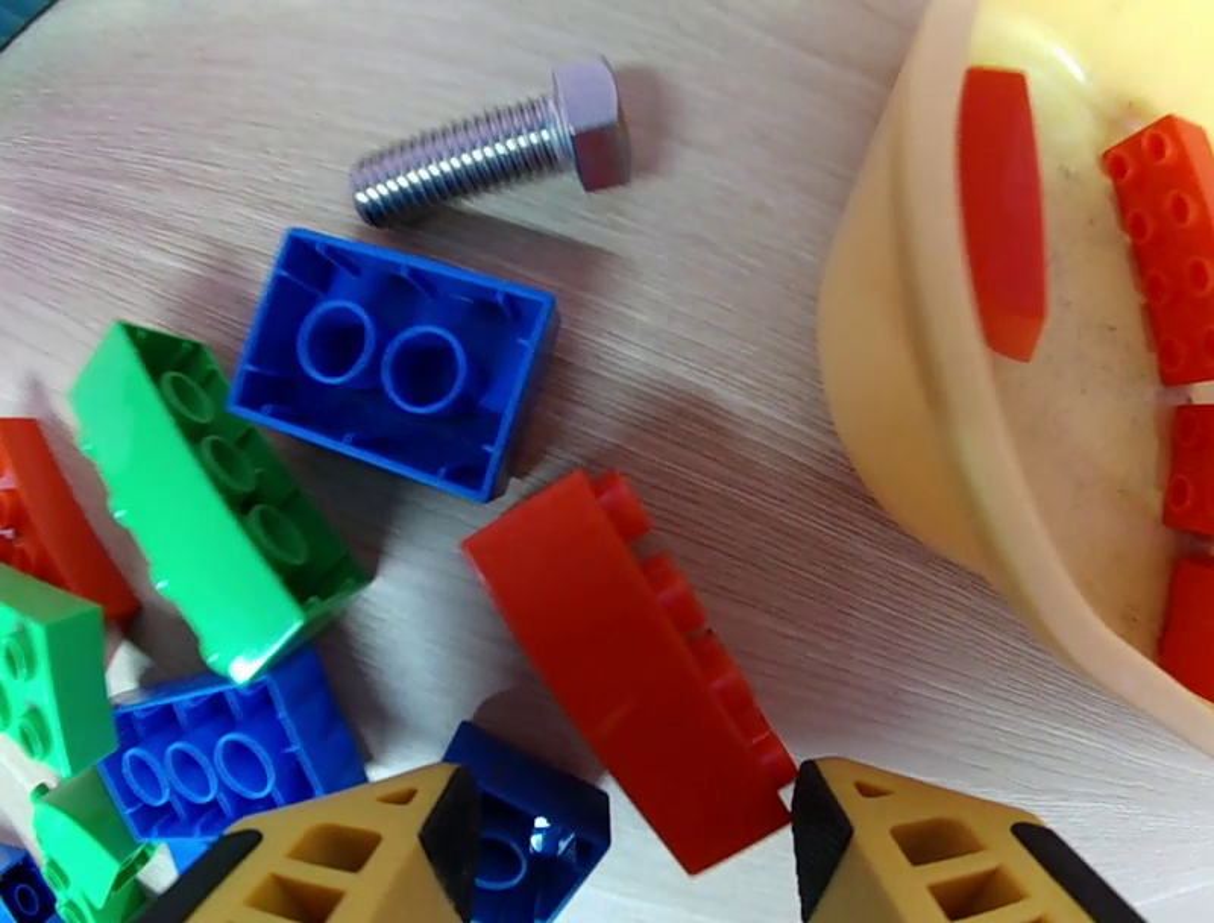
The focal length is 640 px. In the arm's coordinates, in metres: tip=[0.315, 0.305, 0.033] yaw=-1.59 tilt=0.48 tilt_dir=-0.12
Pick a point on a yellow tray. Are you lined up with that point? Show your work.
Yellow tray: pixel (897, 395)
Going straight down, the gripper lands at: (640, 795)
Offset right in the image ≈ 0.028 m
Offset up in the image ≈ 0.058 m
Image right, in the arm's axes = (cos(yaw), sin(yaw)) = (cos(-1.59), sin(-1.59)) = (-0.019, -1.000)
Image up, in the arm's axes = (-sin(yaw), cos(yaw)) = (1.000, -0.019)
Move = offset right * image right + offset up * image up = 0.028 * (-0.019, -1.000) + 0.058 * (1.000, -0.019) = (0.057, -0.029) m
Target = tip + move = (0.315, 0.305) + (0.057, -0.029) = (0.372, 0.276) m
Distance to move = sqrt(0.057^2 + (-0.029)^2) = 0.064 m
Lined up (within 0.02 m)? 0.064 >= 0.02, so no
